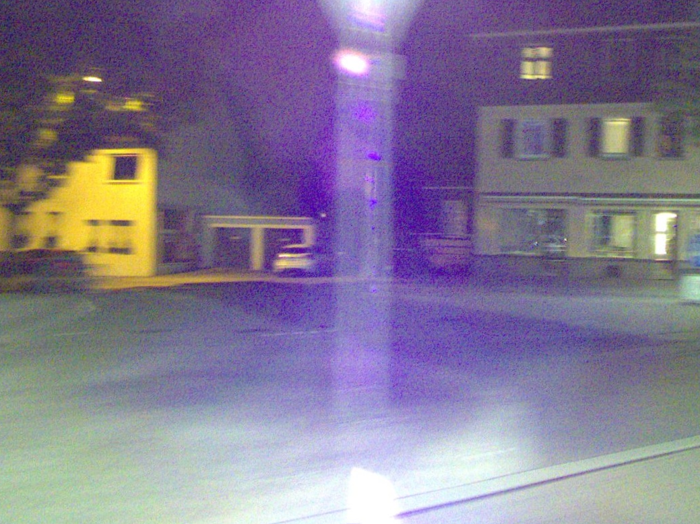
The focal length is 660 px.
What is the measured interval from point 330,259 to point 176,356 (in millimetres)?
24253

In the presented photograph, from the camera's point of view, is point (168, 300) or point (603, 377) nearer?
point (603, 377)

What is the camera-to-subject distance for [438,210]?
97.9 ft

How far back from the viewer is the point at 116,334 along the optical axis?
995 centimetres

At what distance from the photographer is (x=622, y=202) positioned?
25380 millimetres

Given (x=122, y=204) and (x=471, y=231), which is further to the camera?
(x=122, y=204)

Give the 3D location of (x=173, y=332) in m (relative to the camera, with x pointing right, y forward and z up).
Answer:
(-2.68, 10.26, -1.03)

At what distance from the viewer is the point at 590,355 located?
27.9 feet

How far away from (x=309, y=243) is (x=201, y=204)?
342 inches

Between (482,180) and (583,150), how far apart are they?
4090mm

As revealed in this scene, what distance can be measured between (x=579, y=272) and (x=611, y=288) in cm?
648

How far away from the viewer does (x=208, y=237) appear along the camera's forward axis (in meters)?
36.0

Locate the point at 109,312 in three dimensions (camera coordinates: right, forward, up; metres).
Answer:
(-4.42, 12.41, -0.89)

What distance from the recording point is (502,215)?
2677cm

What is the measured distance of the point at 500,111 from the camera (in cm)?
2656

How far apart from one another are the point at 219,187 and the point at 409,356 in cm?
3077

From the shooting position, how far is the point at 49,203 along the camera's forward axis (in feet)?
108

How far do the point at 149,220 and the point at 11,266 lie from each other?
29.0 ft

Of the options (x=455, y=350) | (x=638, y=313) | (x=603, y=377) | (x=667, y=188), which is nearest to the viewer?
(x=603, y=377)

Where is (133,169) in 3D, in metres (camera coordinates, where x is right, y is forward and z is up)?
(-11.64, 36.10, 4.81)

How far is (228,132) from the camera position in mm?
38626

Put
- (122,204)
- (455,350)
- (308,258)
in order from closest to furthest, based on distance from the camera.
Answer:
(455,350)
(308,258)
(122,204)

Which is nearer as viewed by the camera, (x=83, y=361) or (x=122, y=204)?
(x=83, y=361)
